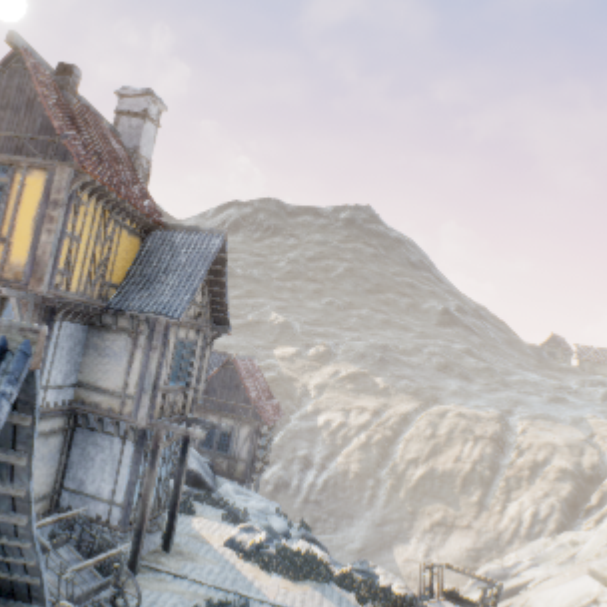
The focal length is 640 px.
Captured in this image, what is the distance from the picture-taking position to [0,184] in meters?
14.2

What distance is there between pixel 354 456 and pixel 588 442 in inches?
953

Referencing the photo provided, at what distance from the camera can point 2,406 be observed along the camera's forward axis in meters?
4.21

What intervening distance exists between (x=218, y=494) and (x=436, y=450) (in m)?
41.7

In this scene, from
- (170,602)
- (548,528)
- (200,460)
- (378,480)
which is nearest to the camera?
(170,602)

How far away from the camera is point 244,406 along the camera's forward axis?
3353cm

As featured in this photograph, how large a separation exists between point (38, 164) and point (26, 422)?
35.4 ft

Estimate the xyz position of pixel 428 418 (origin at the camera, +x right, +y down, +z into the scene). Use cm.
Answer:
(1230, 1161, 7232)

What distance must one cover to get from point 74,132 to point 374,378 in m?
71.4

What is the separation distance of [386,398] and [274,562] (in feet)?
192

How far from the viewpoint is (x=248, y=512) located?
25992mm

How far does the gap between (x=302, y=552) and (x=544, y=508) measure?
1606 inches

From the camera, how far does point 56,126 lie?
14.1 metres

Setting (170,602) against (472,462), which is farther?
(472,462)

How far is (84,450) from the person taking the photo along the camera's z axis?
1839 cm

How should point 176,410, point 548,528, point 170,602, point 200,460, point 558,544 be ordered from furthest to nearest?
1. point 548,528
2. point 558,544
3. point 200,460
4. point 176,410
5. point 170,602

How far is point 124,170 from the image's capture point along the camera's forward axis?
62.1 ft

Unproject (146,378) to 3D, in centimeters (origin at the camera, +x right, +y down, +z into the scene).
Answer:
(-447, 206, 1775)

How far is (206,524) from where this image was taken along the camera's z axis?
2450 cm

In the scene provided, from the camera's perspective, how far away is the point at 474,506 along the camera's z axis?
195 ft

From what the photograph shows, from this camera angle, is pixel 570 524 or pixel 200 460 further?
pixel 570 524

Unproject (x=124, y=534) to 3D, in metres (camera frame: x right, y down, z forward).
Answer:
(-5.09, 6.35, 18.02)
